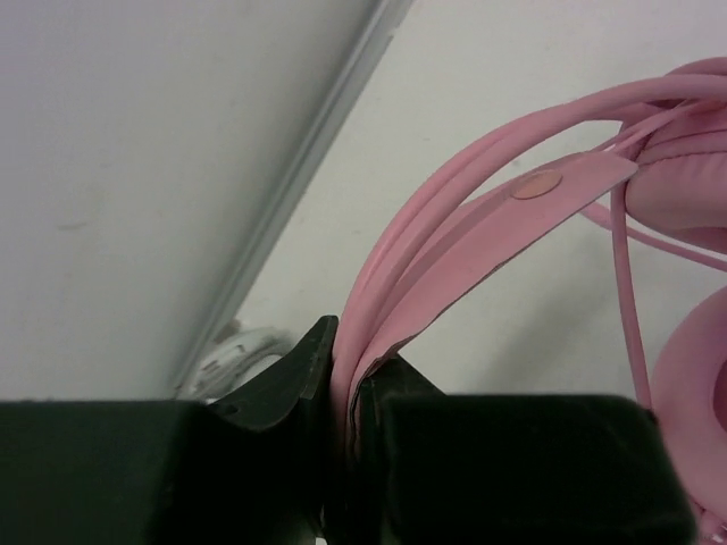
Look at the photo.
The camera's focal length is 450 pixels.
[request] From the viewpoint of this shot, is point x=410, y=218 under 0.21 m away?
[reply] Yes.
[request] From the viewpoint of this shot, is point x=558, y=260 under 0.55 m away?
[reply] Yes.
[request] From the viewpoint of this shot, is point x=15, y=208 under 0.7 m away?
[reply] Yes.
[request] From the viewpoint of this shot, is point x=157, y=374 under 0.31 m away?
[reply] No.
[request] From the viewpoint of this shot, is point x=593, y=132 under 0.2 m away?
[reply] No.
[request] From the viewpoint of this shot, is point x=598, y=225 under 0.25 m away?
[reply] No.
